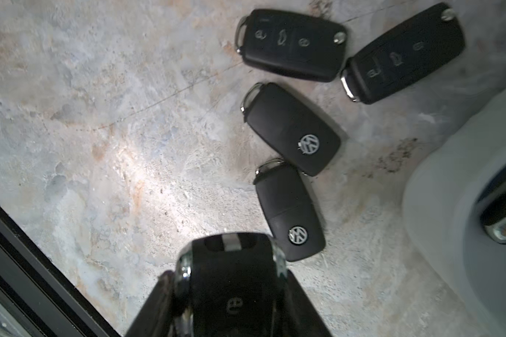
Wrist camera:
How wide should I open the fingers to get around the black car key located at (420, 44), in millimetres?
35 millimeters
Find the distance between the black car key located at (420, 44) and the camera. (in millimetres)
156 millimeters
